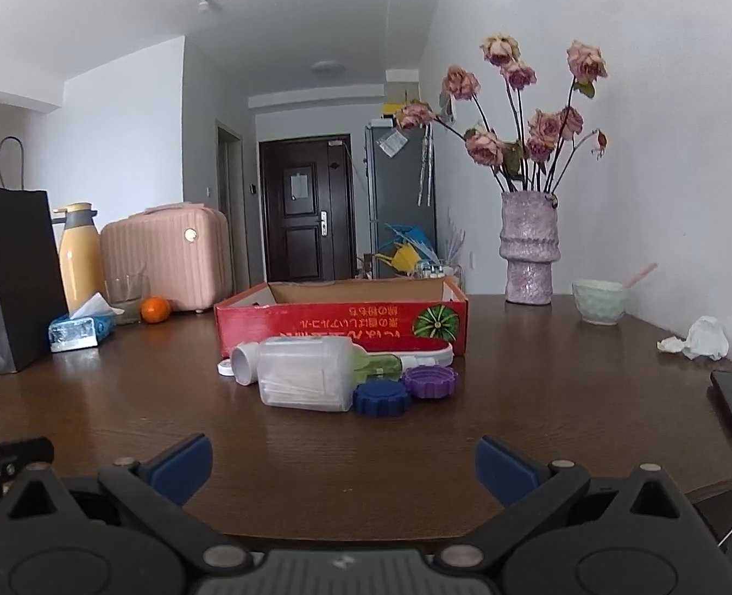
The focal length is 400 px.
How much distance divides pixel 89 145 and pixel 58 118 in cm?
58.5

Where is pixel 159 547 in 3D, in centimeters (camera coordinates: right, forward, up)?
(-3.2, 4.8, -3.9)

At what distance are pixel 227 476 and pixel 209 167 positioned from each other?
11.960ft

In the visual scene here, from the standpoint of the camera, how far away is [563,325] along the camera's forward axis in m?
0.63

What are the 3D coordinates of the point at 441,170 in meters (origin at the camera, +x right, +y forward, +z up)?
(0.582, 2.987, 0.988)

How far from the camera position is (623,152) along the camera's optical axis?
2.263 feet

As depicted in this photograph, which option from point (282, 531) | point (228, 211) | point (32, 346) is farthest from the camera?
point (228, 211)

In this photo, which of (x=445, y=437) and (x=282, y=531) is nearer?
(x=282, y=531)

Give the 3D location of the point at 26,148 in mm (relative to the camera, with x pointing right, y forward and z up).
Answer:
(-3224, 2680, 1589)

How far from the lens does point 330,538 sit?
191mm

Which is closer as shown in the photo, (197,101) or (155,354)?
(155,354)

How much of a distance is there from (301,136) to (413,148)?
2.18m

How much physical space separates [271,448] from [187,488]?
0.655ft

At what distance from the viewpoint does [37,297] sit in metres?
0.56

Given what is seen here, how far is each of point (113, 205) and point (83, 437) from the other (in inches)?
127.28

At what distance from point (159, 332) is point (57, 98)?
3.67 metres

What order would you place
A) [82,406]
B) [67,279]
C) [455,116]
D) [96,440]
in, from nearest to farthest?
[96,440], [82,406], [67,279], [455,116]

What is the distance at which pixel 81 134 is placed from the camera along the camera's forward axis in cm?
270.0

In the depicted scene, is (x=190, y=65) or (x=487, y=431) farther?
(x=190, y=65)

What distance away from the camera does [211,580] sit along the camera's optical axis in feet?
0.14

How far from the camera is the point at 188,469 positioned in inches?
4.01

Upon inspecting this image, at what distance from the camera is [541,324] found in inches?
24.93

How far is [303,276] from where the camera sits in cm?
515.8
